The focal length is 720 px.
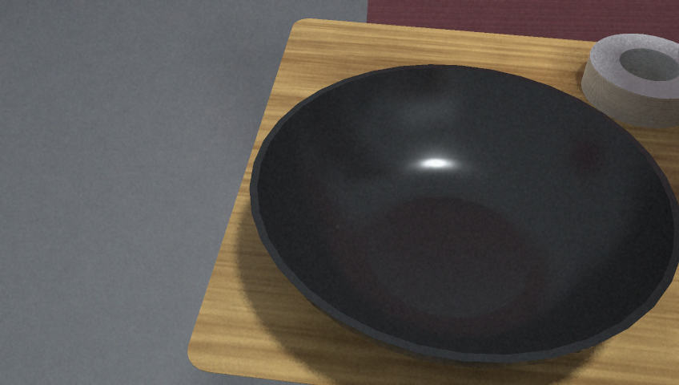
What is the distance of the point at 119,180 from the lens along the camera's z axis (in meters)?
1.600

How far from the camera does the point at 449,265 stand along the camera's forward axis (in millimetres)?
305

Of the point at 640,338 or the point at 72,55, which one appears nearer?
the point at 640,338

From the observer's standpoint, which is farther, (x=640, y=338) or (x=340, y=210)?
(x=340, y=210)

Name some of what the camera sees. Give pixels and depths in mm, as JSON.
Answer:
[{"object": "bowl", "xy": [465, 215], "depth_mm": 327}]

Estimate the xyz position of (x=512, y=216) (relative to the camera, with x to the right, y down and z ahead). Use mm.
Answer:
(78, 11, 326)

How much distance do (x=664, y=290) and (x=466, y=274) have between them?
8.0 cm

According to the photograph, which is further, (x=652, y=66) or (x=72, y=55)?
(x=72, y=55)

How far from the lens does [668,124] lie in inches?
15.05

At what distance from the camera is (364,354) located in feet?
0.907

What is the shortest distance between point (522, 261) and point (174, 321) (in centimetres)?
110.9

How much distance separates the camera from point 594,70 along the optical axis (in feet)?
1.278

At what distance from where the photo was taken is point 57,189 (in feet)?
5.167

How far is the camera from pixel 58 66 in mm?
1920

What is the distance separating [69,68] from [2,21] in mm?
345

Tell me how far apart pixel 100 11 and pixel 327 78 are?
6.280ft

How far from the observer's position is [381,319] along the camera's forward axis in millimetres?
278

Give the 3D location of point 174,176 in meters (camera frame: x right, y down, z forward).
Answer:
(-0.367, -0.035, 1.613)
